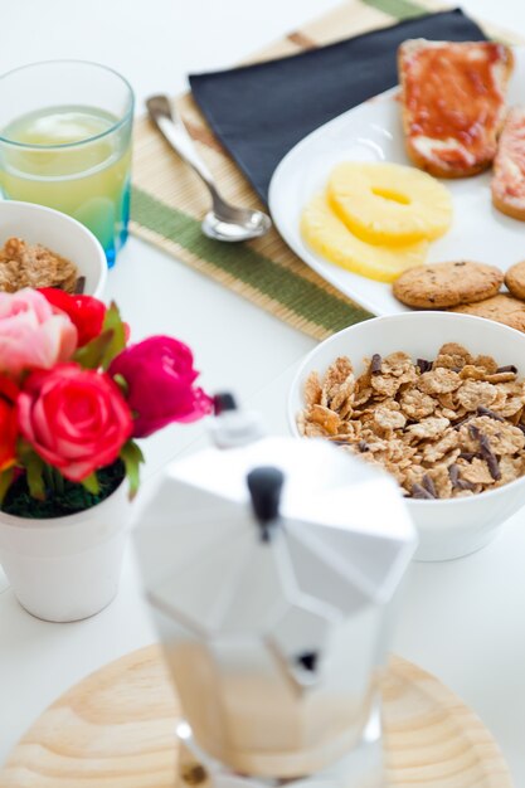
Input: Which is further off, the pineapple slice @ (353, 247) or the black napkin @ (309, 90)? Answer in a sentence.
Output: Between the black napkin @ (309, 90) and the pineapple slice @ (353, 247), the one that lies farther from the camera is the black napkin.
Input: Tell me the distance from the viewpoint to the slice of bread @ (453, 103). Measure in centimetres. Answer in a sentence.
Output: The slice of bread @ (453, 103) is at a depth of 102.2 centimetres.
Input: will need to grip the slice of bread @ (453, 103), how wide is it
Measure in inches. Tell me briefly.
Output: For the slice of bread @ (453, 103), the width is 3.3 inches.
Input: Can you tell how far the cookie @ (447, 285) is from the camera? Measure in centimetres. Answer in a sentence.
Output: In camera coordinates, the cookie @ (447, 285) has a depth of 88.1 centimetres.
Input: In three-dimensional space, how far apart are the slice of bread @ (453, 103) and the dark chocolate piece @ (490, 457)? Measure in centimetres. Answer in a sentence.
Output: The direct distance between the slice of bread @ (453, 103) and the dark chocolate piece @ (490, 457) works out to 34.0 centimetres.
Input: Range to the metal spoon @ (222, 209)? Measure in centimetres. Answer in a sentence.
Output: In this image, the depth of the metal spoon @ (222, 209) is roughly 96.7 centimetres.
